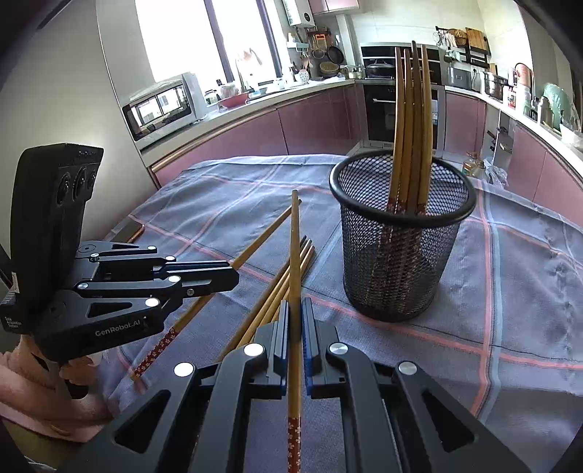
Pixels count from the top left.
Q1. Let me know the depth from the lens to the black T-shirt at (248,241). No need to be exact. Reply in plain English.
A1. The camera can't see the black T-shirt from here.

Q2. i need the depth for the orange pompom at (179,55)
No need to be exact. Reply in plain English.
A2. I can't tell, because I don't see any orange pompom.

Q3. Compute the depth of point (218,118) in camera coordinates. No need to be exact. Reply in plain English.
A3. The range from the camera to point (218,118) is 0.72 m.

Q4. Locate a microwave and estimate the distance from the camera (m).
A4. (160,107), 0.64 m

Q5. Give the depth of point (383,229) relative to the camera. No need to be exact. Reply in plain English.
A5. From where the picture was taken, point (383,229) is about 0.10 m away.

